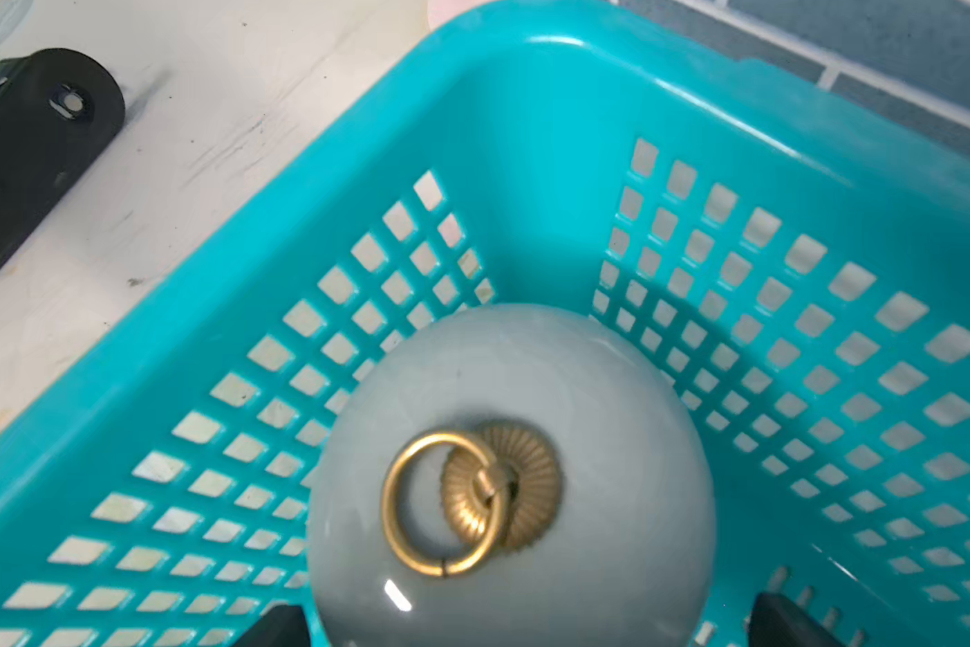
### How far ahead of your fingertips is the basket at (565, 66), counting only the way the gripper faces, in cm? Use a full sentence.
Measured along the approach axis, the fingertips are short of the basket at (565, 66) by 6.3 cm.

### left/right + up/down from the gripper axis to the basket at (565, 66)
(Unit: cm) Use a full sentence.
The alignment correction needed for the basket at (565, 66) in the gripper's frame is 1.1 cm to the right and 9.4 cm up.

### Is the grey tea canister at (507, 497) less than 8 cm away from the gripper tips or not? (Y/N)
Y.

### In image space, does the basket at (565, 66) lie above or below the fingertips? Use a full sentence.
The basket at (565, 66) appears above the fingertips in the photo.

